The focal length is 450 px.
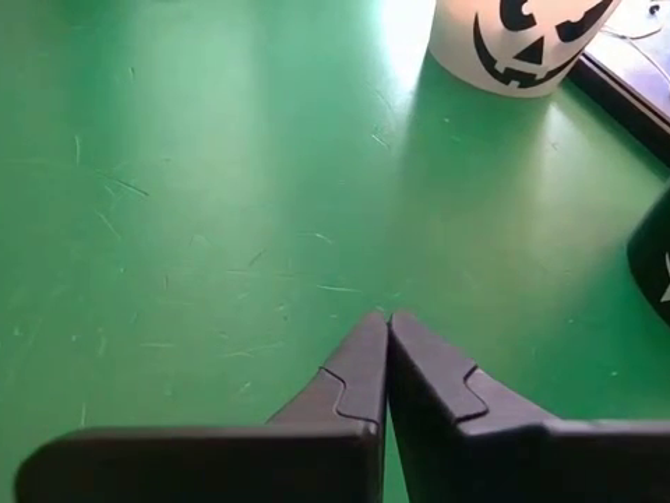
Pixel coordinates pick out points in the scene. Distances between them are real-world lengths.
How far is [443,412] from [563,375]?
0.508 feet

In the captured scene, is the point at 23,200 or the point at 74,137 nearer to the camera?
the point at 23,200

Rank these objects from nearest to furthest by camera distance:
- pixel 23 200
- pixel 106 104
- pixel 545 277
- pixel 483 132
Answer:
pixel 23 200, pixel 545 277, pixel 106 104, pixel 483 132

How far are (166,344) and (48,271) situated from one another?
0.191 feet

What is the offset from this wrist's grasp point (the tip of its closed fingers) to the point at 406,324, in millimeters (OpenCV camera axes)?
(1, -4, -15)

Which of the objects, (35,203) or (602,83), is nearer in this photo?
(35,203)

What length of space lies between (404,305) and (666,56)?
327.9cm

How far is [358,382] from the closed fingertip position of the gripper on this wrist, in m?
0.041

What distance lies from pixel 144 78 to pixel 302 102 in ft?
0.311

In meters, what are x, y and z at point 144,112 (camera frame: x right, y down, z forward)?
(-0.105, -0.077, 0.253)

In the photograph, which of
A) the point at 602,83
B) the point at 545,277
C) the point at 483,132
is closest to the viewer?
the point at 545,277

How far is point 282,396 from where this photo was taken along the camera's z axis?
0.165 m

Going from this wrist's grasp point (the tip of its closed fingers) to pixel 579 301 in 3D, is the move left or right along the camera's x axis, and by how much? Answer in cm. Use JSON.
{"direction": "right", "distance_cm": 10.6}

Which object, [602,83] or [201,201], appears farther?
[602,83]

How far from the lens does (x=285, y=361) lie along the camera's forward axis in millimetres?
173

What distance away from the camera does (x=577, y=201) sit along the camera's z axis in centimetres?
26.8

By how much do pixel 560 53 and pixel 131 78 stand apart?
0.280m

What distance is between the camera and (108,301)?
177 millimetres

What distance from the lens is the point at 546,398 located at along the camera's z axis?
18.2cm

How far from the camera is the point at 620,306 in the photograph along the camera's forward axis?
22.1 centimetres

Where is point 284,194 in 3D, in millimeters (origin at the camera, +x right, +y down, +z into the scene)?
(-25, -28, 230)

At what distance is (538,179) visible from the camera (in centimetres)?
27.6

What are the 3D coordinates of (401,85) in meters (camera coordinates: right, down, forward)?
(0.047, -0.117, 0.320)

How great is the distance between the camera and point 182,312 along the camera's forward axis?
0.588ft

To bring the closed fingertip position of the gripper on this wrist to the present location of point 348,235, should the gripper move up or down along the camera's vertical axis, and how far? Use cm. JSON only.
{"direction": "up", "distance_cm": 2.7}

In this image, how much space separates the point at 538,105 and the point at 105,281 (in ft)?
1.027

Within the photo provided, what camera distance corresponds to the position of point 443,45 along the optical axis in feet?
1.109
